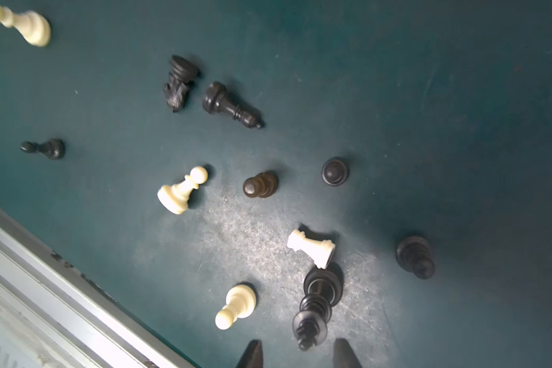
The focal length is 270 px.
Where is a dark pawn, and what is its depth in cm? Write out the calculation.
Position in the image: (414, 251)
Edges: (398, 262), (431, 253)
Size in the image = √((431 - 398)² + (262 - 253)²) = 34 px
Real size ≈ 1.8 cm
Distance = focal length · real size / size in the image = 270 · 1.8 / 34 = 14.3 cm
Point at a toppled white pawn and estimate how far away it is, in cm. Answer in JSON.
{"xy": [30, 22], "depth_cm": 19.9}
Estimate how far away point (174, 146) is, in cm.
19.4
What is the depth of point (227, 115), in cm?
18.2
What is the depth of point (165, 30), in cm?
18.6
